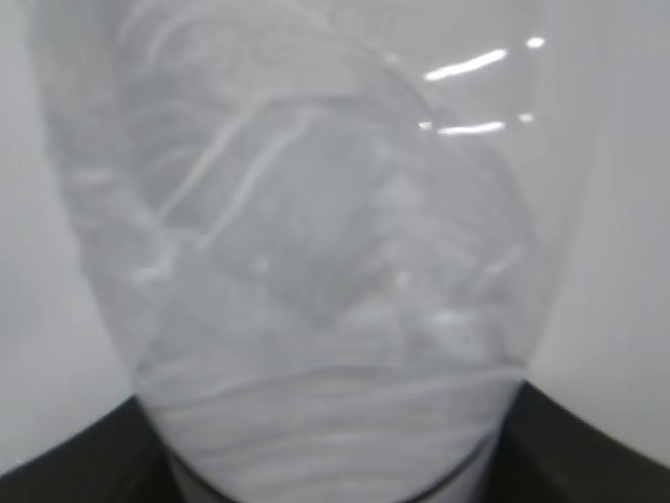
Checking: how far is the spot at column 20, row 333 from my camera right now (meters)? Approximately 0.270 meters.
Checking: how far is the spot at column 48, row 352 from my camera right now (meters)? Approximately 0.270 meters.
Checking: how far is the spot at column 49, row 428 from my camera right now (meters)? Approximately 0.249 meters.
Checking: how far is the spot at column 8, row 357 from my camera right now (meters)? Approximately 0.260 meters.
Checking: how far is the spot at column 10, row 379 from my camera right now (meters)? Approximately 0.254 meters.
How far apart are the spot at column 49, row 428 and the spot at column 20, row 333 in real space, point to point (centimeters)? About 5.4 centimeters apart.
